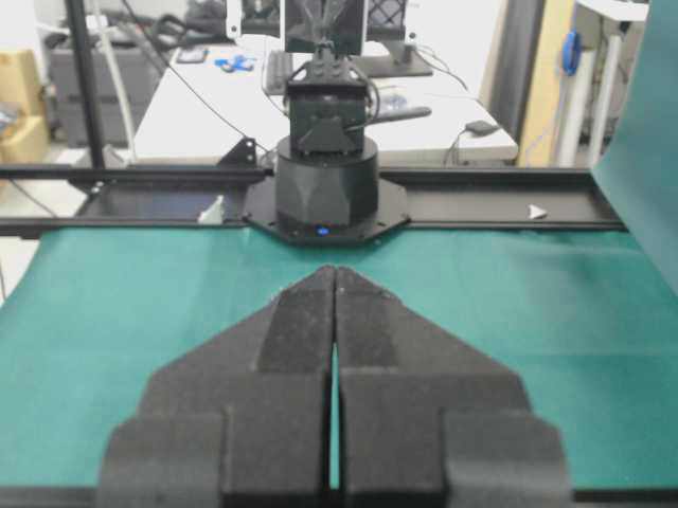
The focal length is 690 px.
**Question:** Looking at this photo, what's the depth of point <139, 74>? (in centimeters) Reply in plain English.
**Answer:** Looking through the camera, point <139, 74> is about 323.2 cm away.

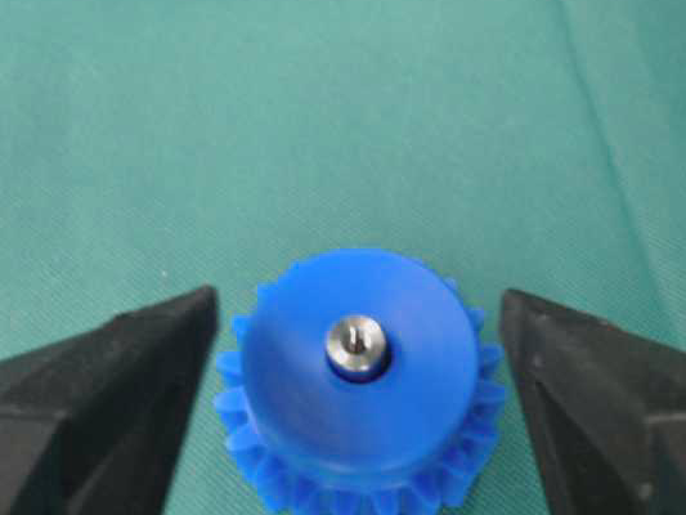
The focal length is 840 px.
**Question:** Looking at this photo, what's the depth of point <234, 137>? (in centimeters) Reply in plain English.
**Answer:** Looking through the camera, point <234, 137> is about 24.9 cm away.

